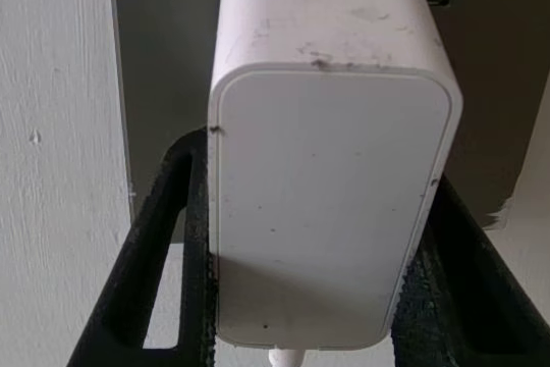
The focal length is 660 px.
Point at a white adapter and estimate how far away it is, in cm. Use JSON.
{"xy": [334, 92], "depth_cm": 8.1}
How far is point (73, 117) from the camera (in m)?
0.145
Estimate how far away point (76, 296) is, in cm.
17.3
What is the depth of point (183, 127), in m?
0.137
